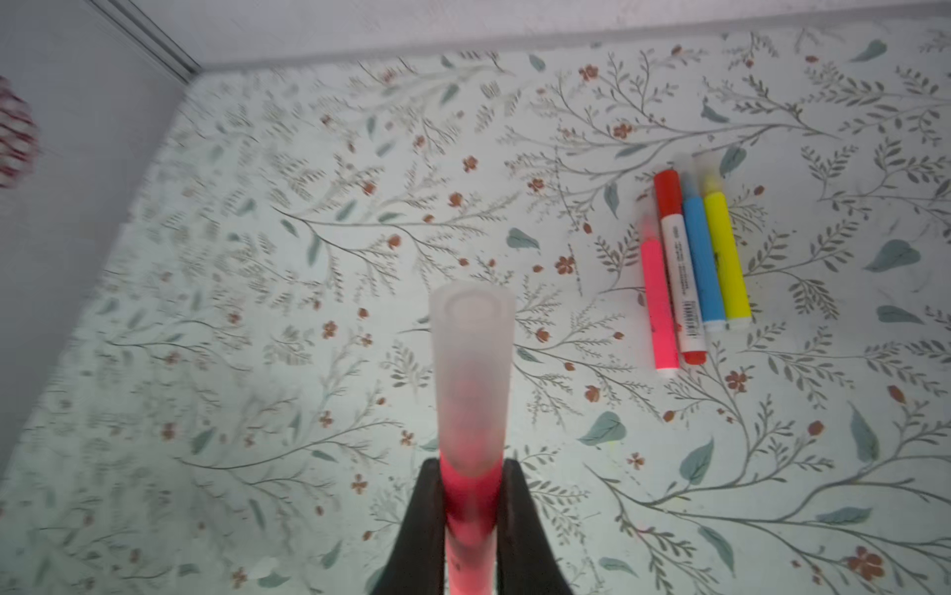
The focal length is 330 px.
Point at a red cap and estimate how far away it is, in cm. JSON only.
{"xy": [665, 180], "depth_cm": 27.1}
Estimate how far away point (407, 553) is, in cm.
6.2
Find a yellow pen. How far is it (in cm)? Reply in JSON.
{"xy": [711, 182], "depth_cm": 26.0}
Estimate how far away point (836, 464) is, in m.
0.21
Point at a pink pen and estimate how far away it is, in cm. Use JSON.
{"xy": [652, 251], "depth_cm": 26.0}
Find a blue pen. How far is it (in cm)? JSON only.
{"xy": [695, 213], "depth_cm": 25.8}
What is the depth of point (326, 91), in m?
0.44
